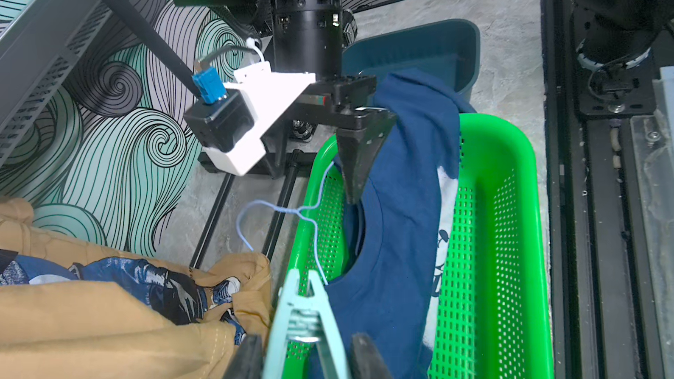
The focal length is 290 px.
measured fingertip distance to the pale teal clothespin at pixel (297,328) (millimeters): 16
